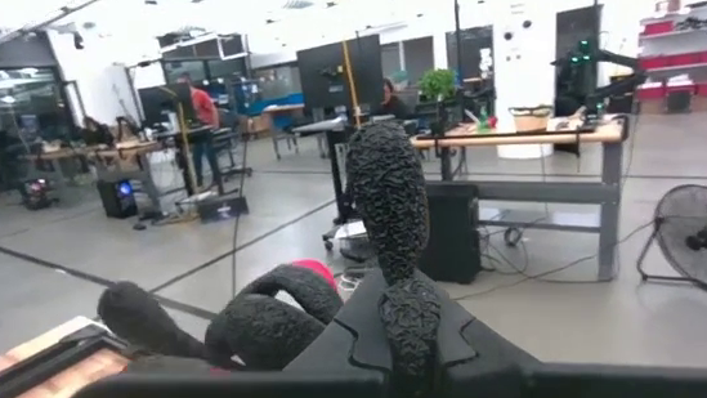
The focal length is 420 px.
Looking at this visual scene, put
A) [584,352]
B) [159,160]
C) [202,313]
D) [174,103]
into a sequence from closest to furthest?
[584,352], [202,313], [174,103], [159,160]

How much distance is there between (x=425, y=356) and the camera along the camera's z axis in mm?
69

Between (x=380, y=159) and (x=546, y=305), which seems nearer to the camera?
(x=380, y=159)

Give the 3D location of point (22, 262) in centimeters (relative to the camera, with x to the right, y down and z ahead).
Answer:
(-325.6, 62.1, 401.2)

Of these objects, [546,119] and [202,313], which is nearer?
[546,119]

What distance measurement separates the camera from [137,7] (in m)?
5.47

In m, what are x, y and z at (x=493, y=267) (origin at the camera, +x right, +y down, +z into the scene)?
(0.897, 0.437, 2.645)

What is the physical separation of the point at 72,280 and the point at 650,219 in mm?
4539

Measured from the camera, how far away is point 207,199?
4.72 meters

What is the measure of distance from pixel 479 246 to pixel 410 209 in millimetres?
2619

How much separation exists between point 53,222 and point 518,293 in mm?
5588

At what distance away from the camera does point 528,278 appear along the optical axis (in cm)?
246.8

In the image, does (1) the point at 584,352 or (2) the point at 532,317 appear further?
(2) the point at 532,317

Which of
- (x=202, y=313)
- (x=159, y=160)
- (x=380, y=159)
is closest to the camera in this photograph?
(x=380, y=159)

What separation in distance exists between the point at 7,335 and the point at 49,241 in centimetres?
217.8

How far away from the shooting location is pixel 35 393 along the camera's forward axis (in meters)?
0.64

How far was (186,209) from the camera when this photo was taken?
4820mm

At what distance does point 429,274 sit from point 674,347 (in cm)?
123.0

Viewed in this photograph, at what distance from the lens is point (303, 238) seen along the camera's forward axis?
3.67 m

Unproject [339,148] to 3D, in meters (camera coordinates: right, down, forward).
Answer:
(-0.110, -0.390, 3.281)

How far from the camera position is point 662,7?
19.299 feet

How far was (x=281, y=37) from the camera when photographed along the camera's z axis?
587.6 cm

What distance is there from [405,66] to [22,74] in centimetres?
514.6
